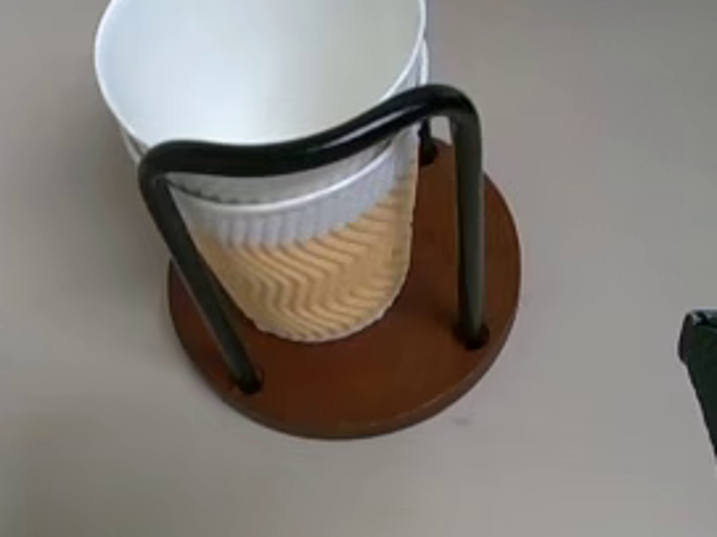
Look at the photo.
What depth would a depth sensor at the camera report for pixel (329, 421), in cm? Tell me briefly. -> It's about 29.1 cm away.
How far is pixel (329, 421) located from pixel (99, 347), in cm? Tell me briefly. -> Straight line: 7.7 cm.
Need the closer of pixel (239, 104) and pixel (72, 276) to the camera. Tell me briefly. -> Pixel (239, 104) is closer.
